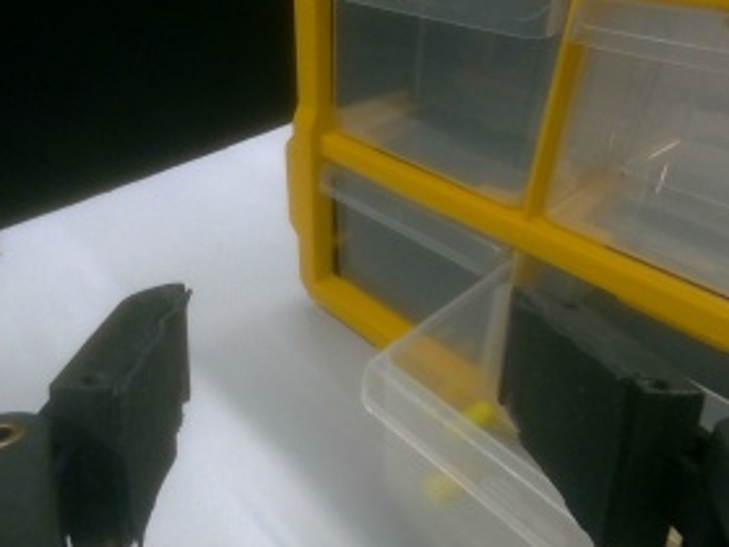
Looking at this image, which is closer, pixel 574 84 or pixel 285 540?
pixel 574 84

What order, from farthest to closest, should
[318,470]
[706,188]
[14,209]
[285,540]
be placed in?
[14,209], [318,470], [285,540], [706,188]

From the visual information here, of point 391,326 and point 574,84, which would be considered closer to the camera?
point 574,84

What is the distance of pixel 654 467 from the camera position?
0.08 meters

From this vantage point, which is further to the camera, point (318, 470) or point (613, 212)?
point (318, 470)

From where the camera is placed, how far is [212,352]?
33.3 cm

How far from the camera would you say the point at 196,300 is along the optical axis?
0.37 m

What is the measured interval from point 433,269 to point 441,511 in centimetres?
11.6

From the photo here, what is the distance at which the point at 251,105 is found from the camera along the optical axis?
561 millimetres

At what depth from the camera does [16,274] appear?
15.11 inches

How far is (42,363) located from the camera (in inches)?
12.58

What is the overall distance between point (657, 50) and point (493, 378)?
0.494ft

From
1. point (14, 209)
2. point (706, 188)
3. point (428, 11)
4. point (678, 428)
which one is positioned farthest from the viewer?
point (14, 209)

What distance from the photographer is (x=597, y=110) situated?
0.21 metres

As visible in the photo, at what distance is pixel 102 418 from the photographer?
6.3cm

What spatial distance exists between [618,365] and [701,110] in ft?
0.46

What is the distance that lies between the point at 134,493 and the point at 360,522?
0.684 feet

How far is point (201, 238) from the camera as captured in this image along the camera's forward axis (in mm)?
427

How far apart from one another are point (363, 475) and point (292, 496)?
0.117ft

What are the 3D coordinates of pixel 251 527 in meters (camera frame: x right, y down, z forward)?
(-0.051, 0.115, 0.250)

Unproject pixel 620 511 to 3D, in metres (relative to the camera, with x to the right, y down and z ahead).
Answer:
(0.033, 0.031, 0.077)

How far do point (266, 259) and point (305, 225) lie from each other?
85 millimetres

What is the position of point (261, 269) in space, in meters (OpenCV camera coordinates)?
(-0.074, -0.003, 0.398)
